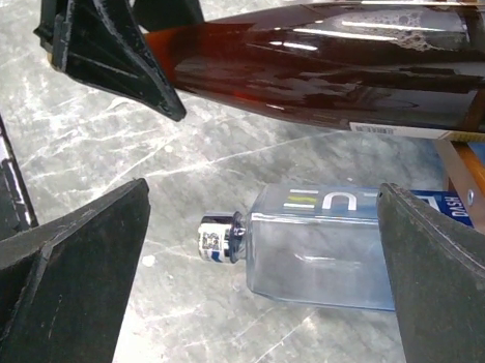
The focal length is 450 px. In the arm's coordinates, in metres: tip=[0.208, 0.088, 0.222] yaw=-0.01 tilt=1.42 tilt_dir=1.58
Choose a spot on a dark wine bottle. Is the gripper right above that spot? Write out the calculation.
Dark wine bottle: pixel (368, 66)
Spot straight below the gripper: (300, 290)
Offset right in the image ≈ 0.046 m
Offset up in the image ≈ 0.096 m
Image right, in the arm's axes = (cos(yaw), sin(yaw)) = (cos(-0.01), sin(-0.01)) = (1.000, -0.010)
Image up, in the arm's axes = (-sin(yaw), cos(yaw)) = (0.010, 1.000)
Move = offset right * image right + offset up * image up = 0.046 * (1.000, -0.010) + 0.096 * (0.010, 1.000) = (0.047, 0.096) m
Goal = tip + move = (0.208, 0.088) + (0.047, 0.096) = (0.255, 0.184) m
Length of the move = sqrt(0.047^2 + 0.096^2) = 0.107 m
Lined up (within 0.02 m)? 0.107 >= 0.02, so no
